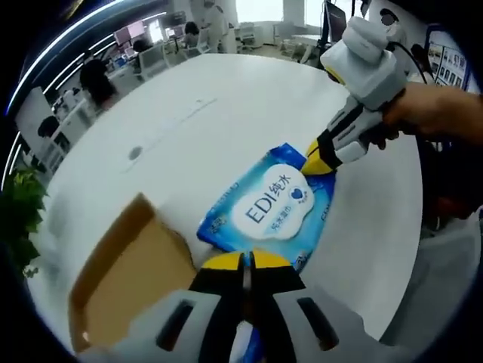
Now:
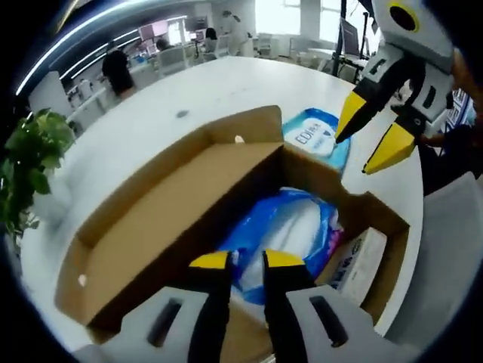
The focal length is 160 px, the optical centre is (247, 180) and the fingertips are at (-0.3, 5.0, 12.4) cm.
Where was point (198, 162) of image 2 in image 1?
[142, 240]
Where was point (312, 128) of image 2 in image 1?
[277, 186]
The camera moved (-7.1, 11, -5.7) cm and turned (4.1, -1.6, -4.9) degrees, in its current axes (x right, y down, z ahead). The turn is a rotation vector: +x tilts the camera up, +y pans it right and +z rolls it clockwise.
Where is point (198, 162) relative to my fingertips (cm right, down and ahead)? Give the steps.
In image 1: (142, 240)
Lens distortion: too large to triangulate
Depth: about 21.5 cm
Right of the camera: about -6.9 cm
Down from the camera: about -2.4 cm
Offset = (right, down, depth) - fingertips = (-6.9, -2.4, 21.5) - (-0.3, 5.0, 12.4) = (-6.6, -7.4, 9.1) cm
Between the fingers? no
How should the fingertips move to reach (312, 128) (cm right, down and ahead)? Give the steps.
In image 1: (277, 186)
Lens distortion: too large to triangulate
Depth: about 24.3 cm
Right of the camera: about 11.0 cm
Down from the camera: about -8.7 cm
Offset = (right, down, depth) - fingertips = (11.0, -8.7, 24.3) - (-0.3, 5.0, 12.4) = (11.3, -13.7, 11.9) cm
Between the fingers? no
